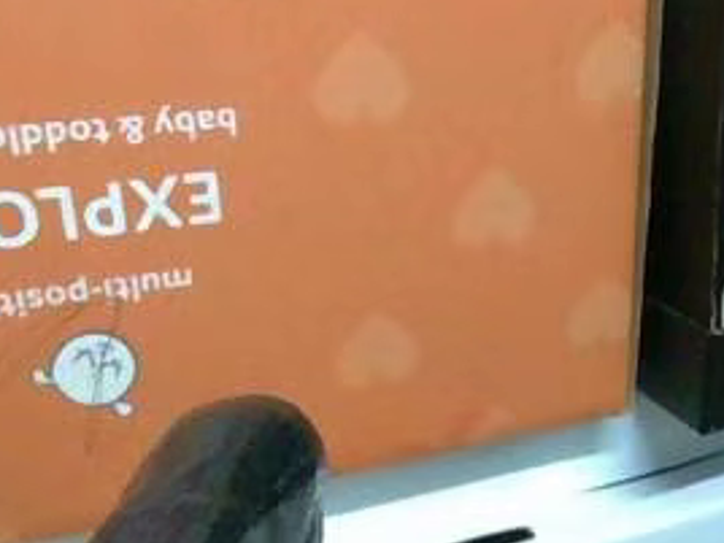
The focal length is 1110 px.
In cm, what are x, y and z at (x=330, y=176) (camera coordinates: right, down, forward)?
(-0.6, -2.1, 26.3)

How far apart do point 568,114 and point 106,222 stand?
112 mm

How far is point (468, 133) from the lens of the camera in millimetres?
269

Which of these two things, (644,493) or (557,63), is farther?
(644,493)

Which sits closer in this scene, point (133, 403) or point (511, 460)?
point (133, 403)

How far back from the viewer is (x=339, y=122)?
0.852 feet

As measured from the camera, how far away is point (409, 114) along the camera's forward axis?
0.264 m

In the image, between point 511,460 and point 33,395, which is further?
point 511,460

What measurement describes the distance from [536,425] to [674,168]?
0.259 ft

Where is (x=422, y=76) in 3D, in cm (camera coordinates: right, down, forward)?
(1.5, -4.4, 26.2)

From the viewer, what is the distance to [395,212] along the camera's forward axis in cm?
27.0

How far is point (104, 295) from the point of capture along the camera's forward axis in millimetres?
256

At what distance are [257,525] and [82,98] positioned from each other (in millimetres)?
180

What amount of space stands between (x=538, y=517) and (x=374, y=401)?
0.069 m

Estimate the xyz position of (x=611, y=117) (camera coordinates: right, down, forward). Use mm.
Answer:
(63, -39, 278)

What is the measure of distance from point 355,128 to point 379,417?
7.4 cm

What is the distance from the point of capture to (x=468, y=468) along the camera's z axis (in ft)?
1.027

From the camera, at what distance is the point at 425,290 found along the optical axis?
0.278 meters

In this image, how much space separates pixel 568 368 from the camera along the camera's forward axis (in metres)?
0.299

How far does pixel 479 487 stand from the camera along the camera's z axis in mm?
313
